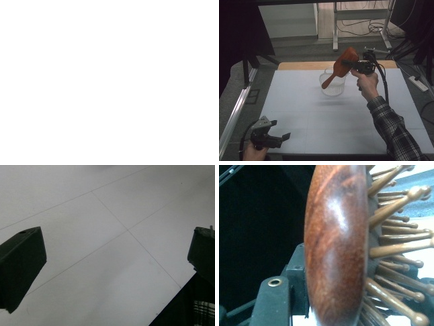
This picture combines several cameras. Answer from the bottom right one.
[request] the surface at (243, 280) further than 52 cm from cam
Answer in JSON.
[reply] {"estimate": true}
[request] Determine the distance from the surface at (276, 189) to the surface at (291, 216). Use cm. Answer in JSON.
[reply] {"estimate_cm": 22.7}
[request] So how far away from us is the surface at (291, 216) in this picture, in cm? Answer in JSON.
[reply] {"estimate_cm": 131.0}
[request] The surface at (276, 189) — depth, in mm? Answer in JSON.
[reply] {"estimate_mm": 1218}
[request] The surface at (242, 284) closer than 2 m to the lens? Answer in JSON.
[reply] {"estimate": true}
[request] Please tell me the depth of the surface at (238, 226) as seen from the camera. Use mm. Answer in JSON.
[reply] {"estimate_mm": 1082}
